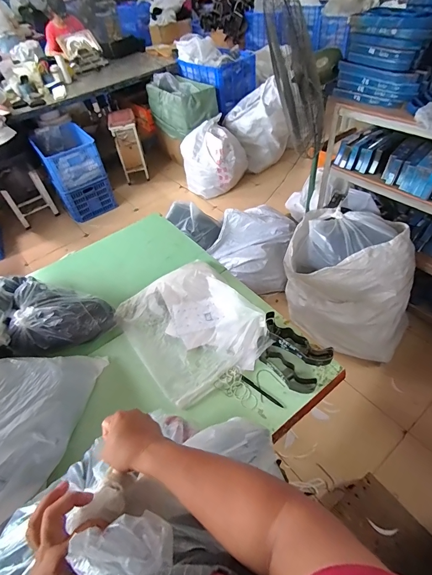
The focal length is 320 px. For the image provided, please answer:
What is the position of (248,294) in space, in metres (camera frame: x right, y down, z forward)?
(0.119, 0.025, 1.141)

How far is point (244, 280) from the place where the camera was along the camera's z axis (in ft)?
6.31

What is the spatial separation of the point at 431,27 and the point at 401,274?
90.3 centimetres

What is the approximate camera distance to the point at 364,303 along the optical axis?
4.866 ft

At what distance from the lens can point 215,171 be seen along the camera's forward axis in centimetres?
264.2

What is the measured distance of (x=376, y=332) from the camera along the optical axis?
154.2 centimetres

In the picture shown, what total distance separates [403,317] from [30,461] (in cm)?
164.5

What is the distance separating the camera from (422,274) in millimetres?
1659

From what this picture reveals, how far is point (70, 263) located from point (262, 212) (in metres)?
1.32

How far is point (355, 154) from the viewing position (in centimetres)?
150.3

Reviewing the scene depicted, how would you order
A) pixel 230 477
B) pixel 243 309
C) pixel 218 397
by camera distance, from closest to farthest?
pixel 230 477, pixel 218 397, pixel 243 309

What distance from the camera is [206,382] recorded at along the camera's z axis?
2.831 ft

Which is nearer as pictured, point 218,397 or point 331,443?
point 218,397

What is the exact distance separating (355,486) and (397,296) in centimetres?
81.5

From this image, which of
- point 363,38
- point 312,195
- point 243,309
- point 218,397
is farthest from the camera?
point 312,195

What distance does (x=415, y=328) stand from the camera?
1694 millimetres

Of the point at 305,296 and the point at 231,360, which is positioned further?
the point at 305,296

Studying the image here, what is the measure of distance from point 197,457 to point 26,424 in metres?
0.49

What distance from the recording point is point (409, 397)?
1.51 m

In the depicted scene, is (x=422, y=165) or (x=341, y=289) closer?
(x=422, y=165)

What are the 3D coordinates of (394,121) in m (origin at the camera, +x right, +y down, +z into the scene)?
(0.708, -0.657, 1.251)

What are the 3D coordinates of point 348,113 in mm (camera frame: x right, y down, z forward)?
(576, -759, 1376)

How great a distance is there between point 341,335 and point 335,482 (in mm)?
651
